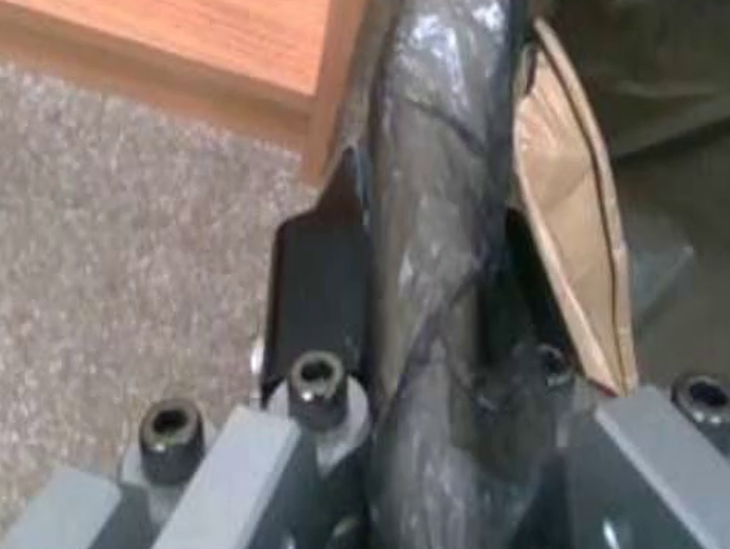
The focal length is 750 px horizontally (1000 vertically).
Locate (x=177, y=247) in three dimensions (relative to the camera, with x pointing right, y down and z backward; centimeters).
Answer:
(-9.6, -1.1, -38.3)

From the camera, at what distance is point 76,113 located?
1.281 ft

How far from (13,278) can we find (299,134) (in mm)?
154

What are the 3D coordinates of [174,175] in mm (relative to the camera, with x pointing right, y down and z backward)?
(-101, -40, -394)

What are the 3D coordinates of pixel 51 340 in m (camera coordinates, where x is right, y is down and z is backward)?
(-0.150, 0.023, -0.355)

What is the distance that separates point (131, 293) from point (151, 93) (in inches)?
3.28

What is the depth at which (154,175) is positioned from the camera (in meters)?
0.391

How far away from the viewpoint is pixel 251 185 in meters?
0.402

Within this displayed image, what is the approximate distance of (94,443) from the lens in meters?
0.346

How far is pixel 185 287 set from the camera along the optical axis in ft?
1.240

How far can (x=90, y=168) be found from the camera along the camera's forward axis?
1.261 feet

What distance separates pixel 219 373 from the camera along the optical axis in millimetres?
369

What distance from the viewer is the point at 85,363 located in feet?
1.168

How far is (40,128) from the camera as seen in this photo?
0.384 m
